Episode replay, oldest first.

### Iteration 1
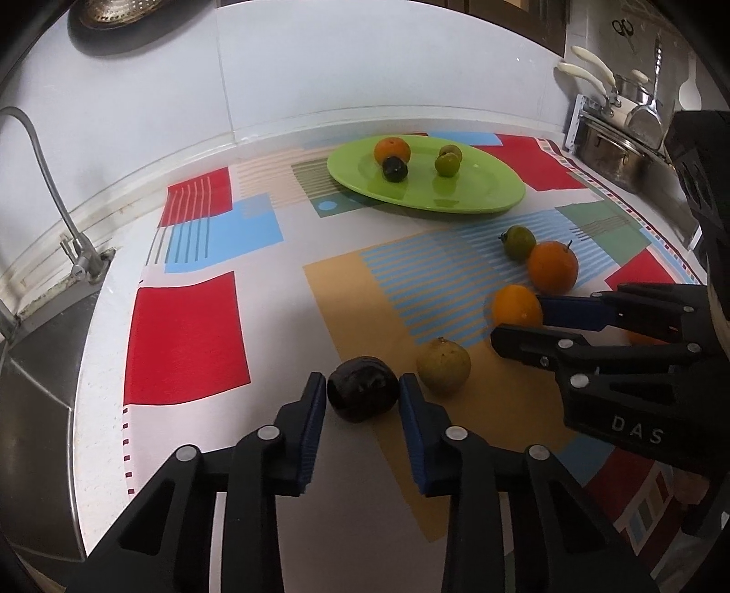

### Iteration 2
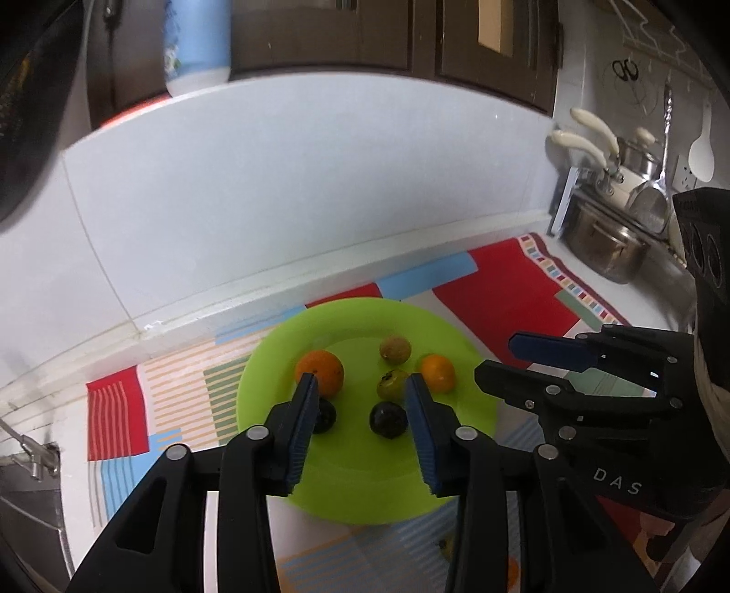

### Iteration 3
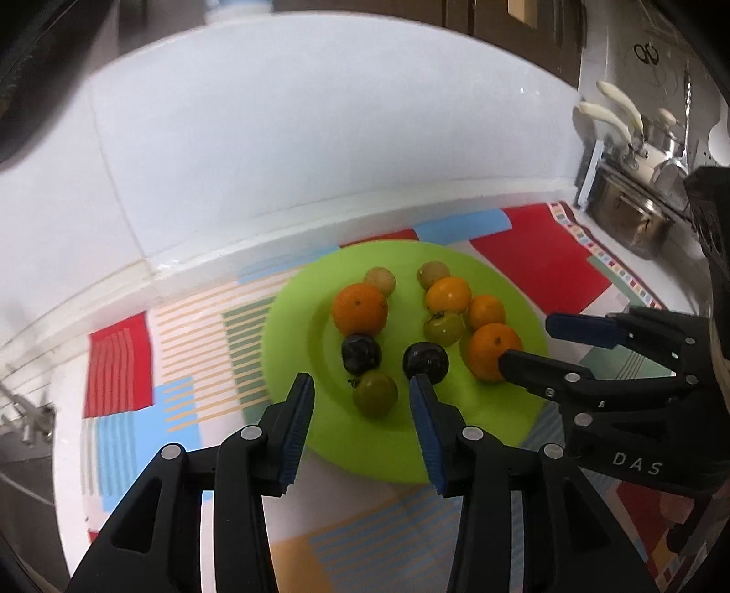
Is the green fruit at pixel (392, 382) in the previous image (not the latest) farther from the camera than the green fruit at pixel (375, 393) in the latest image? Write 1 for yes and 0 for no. 1
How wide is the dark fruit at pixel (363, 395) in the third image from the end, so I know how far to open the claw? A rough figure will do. 0.03 m
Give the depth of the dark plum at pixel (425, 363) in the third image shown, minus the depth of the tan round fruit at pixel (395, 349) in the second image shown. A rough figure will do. -0.08 m
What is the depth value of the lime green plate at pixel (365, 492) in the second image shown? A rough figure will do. 0.17 m
